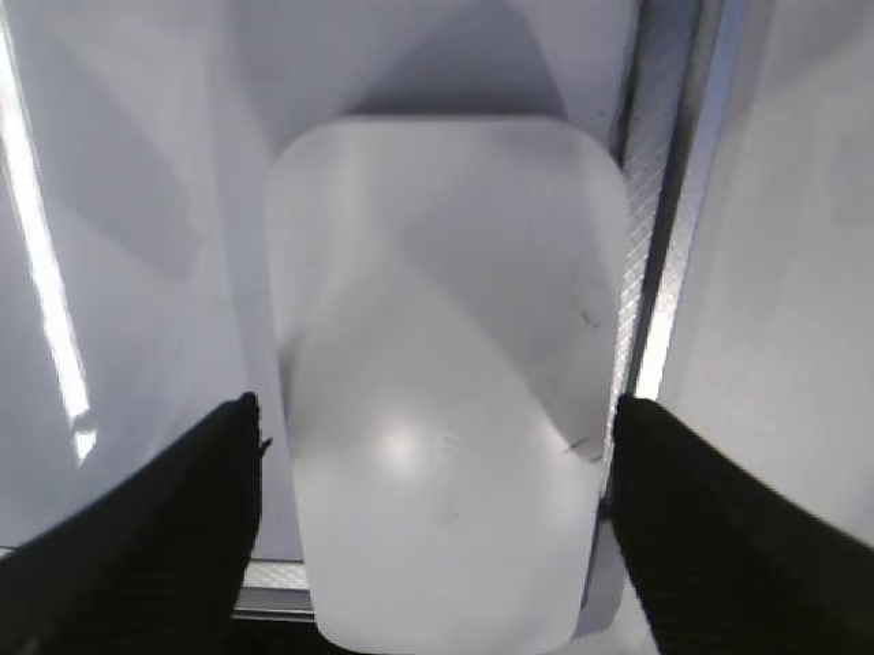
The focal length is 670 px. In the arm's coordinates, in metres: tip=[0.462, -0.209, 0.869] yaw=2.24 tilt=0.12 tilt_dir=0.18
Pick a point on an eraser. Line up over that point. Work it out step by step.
Eraser: pixel (444, 343)
Going straight down, the gripper lands at: (434, 419)
Error right in the picture ≈ 0.002 m
Error up in the picture ≈ 0.015 m
Picture right, in the arm's axes = (cos(yaw), sin(yaw)) = (cos(2.24), sin(2.24)) = (-0.620, 0.784)
Picture up, in the arm's axes = (-sin(yaw), cos(yaw)) = (-0.784, -0.620)
Move = error right × picture right + error up × picture up = 0.002 × (-0.620, 0.784) + 0.015 × (-0.784, -0.620) = (-0.013, -0.008) m
Target = tip + move = (0.462, -0.209) + (-0.013, -0.008) = (0.449, -0.217) m
Length of the move = √((-0.013)² + (-0.008)²) = 0.015 m
Lined up already (within 0.02 m)? 0.015 < 0.02, so yes
